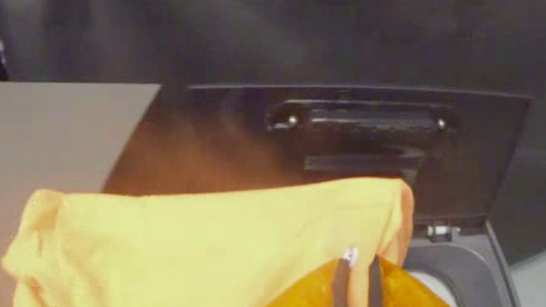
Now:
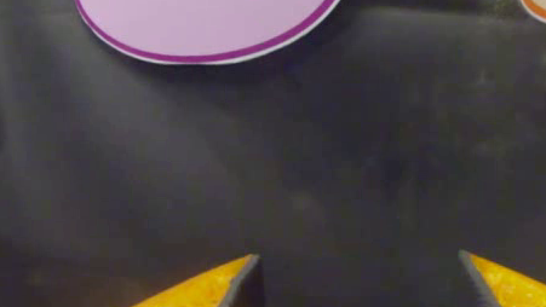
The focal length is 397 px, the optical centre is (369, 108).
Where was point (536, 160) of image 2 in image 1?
[445, 31]
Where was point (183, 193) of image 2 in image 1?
[239, 40]
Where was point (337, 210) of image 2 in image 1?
[331, 50]
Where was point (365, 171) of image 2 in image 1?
[349, 27]
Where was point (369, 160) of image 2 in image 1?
[353, 22]
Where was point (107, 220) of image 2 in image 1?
[176, 63]
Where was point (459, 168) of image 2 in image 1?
[401, 30]
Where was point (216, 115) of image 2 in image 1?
out of view
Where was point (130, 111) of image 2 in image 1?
out of view
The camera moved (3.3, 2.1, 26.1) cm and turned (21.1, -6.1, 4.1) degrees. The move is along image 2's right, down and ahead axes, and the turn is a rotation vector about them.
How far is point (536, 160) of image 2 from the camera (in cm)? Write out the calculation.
Same point in image 1: (445, 31)
Lens distortion: too large to triangulate
Depth: about 30.0 cm
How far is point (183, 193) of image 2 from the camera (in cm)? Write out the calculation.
Same point in image 1: (239, 40)
Lens distortion: too large to triangulate
Depth: about 32.2 cm
